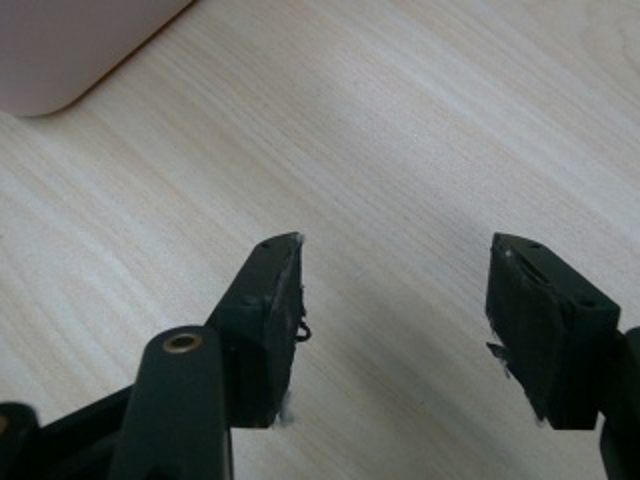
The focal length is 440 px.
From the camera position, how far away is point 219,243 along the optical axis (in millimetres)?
139

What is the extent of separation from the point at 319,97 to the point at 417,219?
0.179 ft

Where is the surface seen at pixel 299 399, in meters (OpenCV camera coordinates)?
(-0.006, 0.045, 0.124)

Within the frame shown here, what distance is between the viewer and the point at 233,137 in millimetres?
149

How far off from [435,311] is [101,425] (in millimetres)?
90

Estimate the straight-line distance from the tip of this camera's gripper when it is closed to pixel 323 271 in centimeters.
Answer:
2.9

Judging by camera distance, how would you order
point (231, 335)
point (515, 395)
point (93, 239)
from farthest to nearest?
1. point (93, 239)
2. point (515, 395)
3. point (231, 335)

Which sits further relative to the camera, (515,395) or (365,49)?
(365,49)

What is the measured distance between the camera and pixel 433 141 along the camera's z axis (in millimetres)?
142

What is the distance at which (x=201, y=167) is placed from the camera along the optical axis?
0.482 ft

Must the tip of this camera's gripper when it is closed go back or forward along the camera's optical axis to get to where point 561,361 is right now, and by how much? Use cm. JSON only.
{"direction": "back", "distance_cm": 4.2}

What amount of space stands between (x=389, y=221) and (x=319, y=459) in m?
0.072

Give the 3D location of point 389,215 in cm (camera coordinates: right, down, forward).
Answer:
(2.2, -0.8, 13.6)

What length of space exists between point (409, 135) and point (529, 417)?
93 millimetres

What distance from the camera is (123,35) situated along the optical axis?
152 millimetres

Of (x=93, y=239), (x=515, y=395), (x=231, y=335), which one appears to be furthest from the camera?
(x=93, y=239)

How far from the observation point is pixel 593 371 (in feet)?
0.223

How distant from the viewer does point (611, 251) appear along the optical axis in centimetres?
12.7

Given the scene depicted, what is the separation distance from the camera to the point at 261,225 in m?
0.140

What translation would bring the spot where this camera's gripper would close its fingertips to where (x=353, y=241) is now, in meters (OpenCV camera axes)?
(-0.008, -0.006, 0.024)

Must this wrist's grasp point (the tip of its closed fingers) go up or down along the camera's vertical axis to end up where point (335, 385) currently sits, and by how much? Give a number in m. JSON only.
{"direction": "down", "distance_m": 0.035}

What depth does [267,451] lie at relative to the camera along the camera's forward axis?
0.121 m

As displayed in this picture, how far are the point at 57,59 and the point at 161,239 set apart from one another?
0.064m

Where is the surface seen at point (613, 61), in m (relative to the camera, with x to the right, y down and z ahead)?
(0.103, -0.063, 0.144)

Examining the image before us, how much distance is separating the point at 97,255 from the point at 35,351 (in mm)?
32

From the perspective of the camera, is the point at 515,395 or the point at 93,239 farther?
the point at 93,239
